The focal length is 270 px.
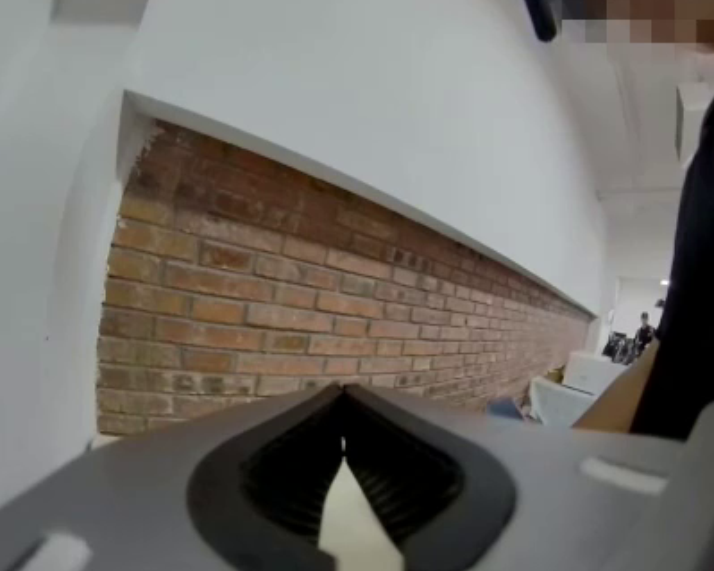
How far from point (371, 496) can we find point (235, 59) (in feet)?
1.864

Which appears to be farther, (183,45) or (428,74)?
(428,74)

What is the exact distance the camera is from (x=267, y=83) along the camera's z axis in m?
0.383

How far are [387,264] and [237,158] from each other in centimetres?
50.5

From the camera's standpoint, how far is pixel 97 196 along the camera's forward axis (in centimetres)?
30.6

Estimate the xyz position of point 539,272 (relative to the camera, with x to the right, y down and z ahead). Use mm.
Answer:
(928, -50, 1257)

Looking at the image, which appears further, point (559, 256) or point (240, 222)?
point (559, 256)

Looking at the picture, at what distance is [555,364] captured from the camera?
2302 millimetres

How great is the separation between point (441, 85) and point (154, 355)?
3.288 feet

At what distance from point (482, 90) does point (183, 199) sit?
1013 millimetres

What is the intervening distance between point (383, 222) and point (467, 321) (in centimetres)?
63.0

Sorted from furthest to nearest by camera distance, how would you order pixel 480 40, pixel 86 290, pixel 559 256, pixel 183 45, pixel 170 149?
1. pixel 559 256
2. pixel 480 40
3. pixel 170 149
4. pixel 86 290
5. pixel 183 45

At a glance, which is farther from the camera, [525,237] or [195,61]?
[525,237]

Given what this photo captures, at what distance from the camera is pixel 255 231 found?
56.3 centimetres

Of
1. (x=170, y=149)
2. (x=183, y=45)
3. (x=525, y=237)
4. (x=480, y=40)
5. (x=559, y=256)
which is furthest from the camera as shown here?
(x=559, y=256)

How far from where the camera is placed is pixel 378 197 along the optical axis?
2.047 feet

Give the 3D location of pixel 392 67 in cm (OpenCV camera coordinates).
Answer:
(9.9, -52.8, 54.0)

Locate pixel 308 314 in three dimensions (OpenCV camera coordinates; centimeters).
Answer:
(-12.1, 7.3, 67.2)

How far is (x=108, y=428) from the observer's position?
41.2 centimetres

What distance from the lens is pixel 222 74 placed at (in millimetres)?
336

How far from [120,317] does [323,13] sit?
0.764 m

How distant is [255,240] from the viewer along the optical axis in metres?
0.566

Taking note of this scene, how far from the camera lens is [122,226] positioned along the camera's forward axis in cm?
40.0
